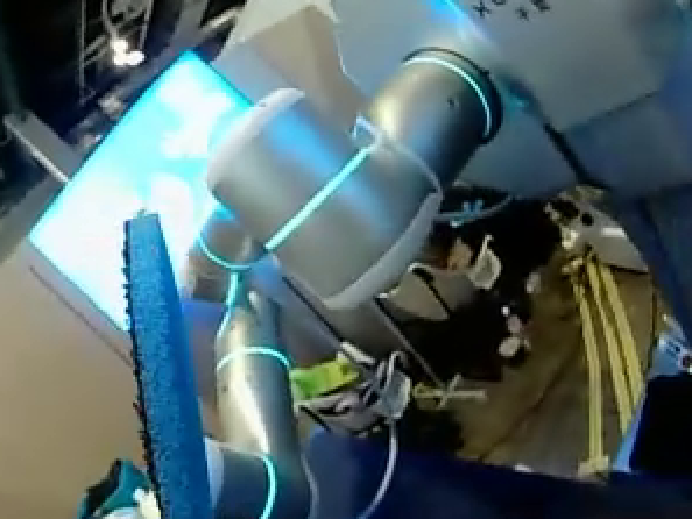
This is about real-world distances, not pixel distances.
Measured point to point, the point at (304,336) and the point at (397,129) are 1.94 metres apart.
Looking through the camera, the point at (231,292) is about 0.61 metres away.
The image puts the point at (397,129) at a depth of 0.44 metres.
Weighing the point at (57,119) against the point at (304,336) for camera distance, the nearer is the point at (304,336).
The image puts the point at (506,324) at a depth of 2.11 metres.
